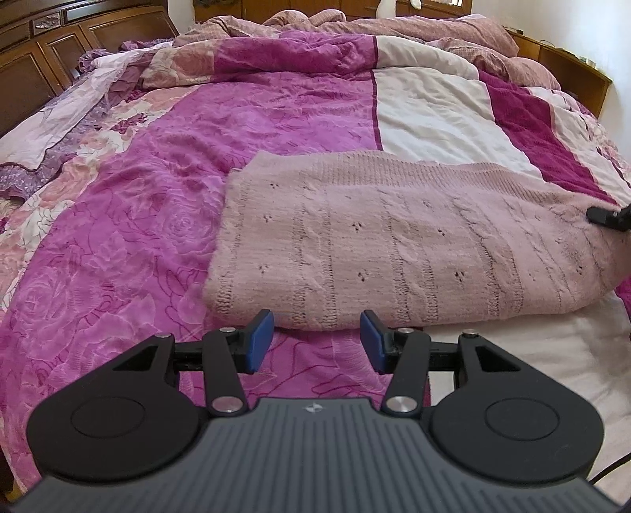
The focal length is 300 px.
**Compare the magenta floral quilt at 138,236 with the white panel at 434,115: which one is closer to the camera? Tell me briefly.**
the magenta floral quilt

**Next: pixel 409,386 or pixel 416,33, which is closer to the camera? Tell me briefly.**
pixel 409,386

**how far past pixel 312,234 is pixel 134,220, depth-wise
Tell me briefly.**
About 42 millimetres further away.

